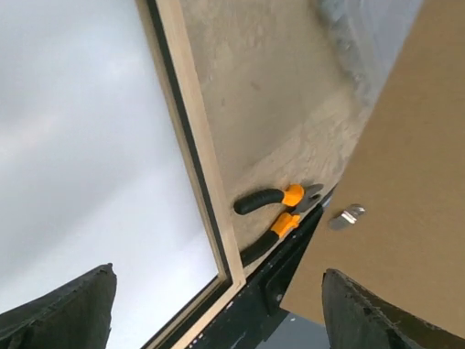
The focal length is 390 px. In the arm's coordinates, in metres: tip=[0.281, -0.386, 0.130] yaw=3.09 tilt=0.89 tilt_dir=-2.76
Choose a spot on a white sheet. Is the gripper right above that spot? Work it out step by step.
White sheet: pixel (11, 125)
Spot straight below the gripper: (67, 184)
Gap right in the picture ~ -0.021 m
Gap up in the picture ~ 0.038 m
Picture right, in the arm's axes = (cos(yaw), sin(yaw)) = (cos(3.09), sin(3.09)) = (-0.999, 0.052)
Picture up, in the arm's axes = (-sin(yaw), cos(yaw)) = (-0.052, -0.999)
Move = gap right * picture right + gap up * picture up = -0.021 * (-0.999, 0.052) + 0.038 * (-0.052, -0.999) = (0.019, -0.039) m
Target = tip + move = (0.281, -0.386) + (0.019, -0.039) = (0.300, -0.425) m
Distance to move = sqrt(0.019**2 + (-0.039)**2) = 0.043 m
Lined up (within 0.02 m)? 0.043 >= 0.02, so no
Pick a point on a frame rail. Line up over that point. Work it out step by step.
Frame rail: pixel (199, 161)
Spot straight below the gripper: (67, 184)
Gap right in the picture ~ 0.089 m
Gap up in the picture ~ -0.010 m, after correcting for the viewing angle (in raw pixels, the point is above the landing spot)
Picture right, in the arm's axes = (cos(yaw), sin(yaw)) = (cos(3.09), sin(3.09)) = (-0.999, 0.052)
Picture up, in the arm's axes = (-sin(yaw), cos(yaw)) = (-0.052, -0.999)
Move = gap right * picture right + gap up * picture up = 0.089 * (-0.999, 0.052) + (-0.010) * (-0.052, -0.999) = (-0.088, 0.015) m
Target = tip + move = (0.281, -0.386) + (-0.088, 0.015) = (0.193, -0.371) m
Distance to move = sqrt((-0.088)**2 + 0.015**2) = 0.089 m
Already lined up (within 0.02 m)? 0.089 >= 0.02, so no
